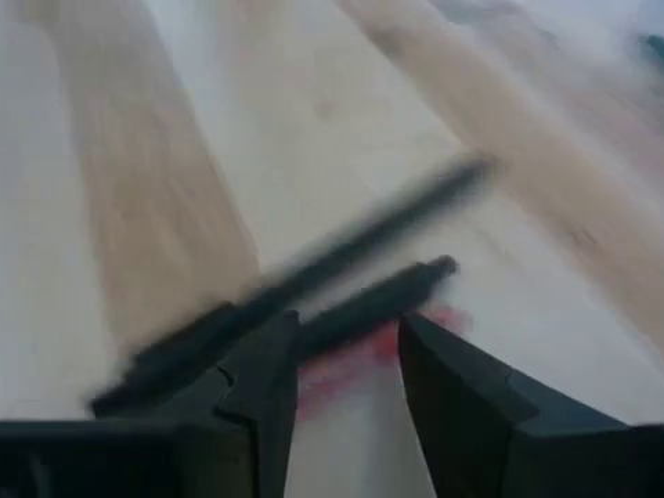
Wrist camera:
Q1. Seen in this image, does the gripper lie left or right of the black pen at (292,284)?
a) left
b) right
A1. b) right

Q2. Does the red marker at (347,352) fall outside a 0.04 metres radius around the gripper's fingertips?
a) No
b) Yes
A2. a) No

